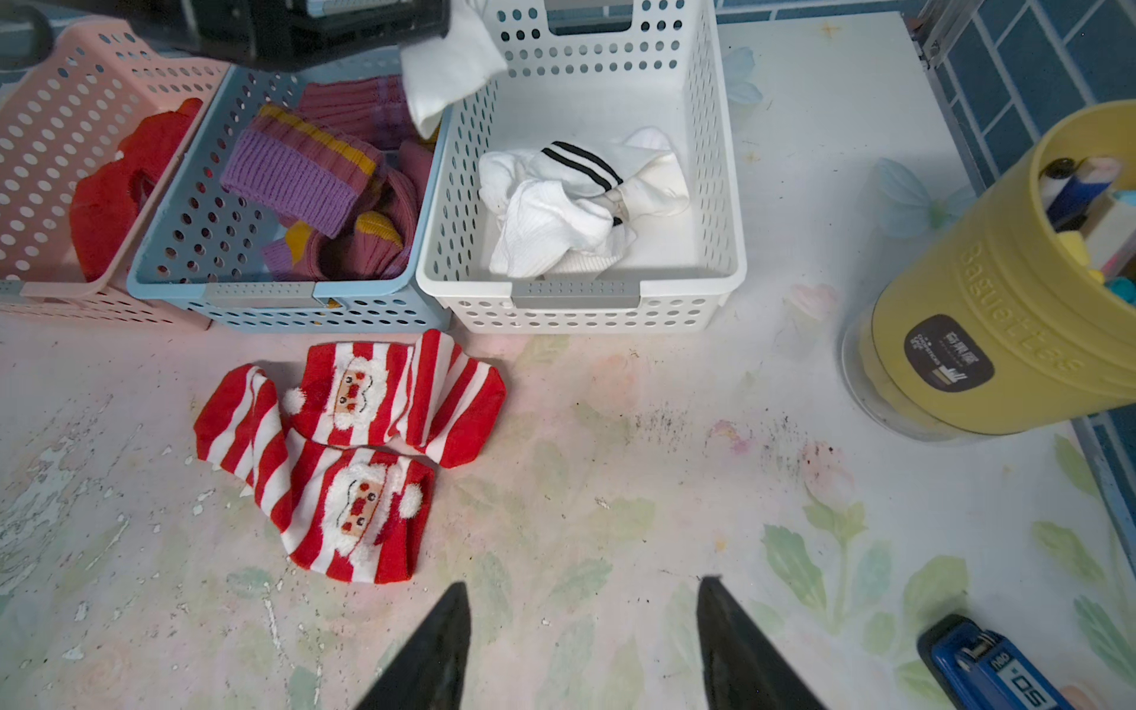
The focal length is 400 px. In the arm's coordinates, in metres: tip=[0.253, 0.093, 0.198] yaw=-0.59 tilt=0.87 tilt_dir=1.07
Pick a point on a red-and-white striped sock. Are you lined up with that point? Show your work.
Red-and-white striped sock: pixel (345, 501)
Spot straight below the gripper: (603, 568)
Error right in the image ≈ -0.179 m
Error up in the image ≈ 0.037 m
Image right, in the arm's axes = (cos(yaw), sin(yaw)) = (cos(-0.59), sin(-0.59)) = (0.831, -0.556)
Image up, in the arm's axes = (-sin(yaw), cos(yaw)) = (0.556, 0.831)
Move = error right × image right + error up × image up = -0.179 × (0.831, -0.556) + 0.037 × (0.556, 0.831) = (-0.128, 0.130) m
Goal = tip + move = (0.253, 0.093) + (-0.128, 0.130) = (0.125, 0.223) m
Distance to move = √((-0.128)² + 0.130²) = 0.182 m
Lined up (within 0.02 m)? 0.182 ≥ 0.02, so no
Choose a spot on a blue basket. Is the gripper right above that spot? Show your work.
Blue basket: pixel (199, 267)
Spot straight below the gripper: (603, 568)
Error right in the image ≈ -0.322 m
Error up in the image ≈ 0.203 m
Image right, in the arm's axes = (cos(yaw), sin(yaw)) = (cos(-0.59), sin(-0.59)) = (0.831, -0.556)
Image up, in the arm's axes = (-sin(yaw), cos(yaw)) = (0.556, 0.831)
Move = error right × image right + error up × image up = -0.322 × (0.831, -0.556) + 0.203 × (0.556, 0.831) = (-0.155, 0.348) m
Goal = tip + move = (0.253, 0.093) + (-0.155, 0.348) = (0.098, 0.441) m
Distance to move = √((-0.155)² + 0.348²) = 0.381 m
Lined up (within 0.02 m)? 0.381 ≥ 0.02, so no
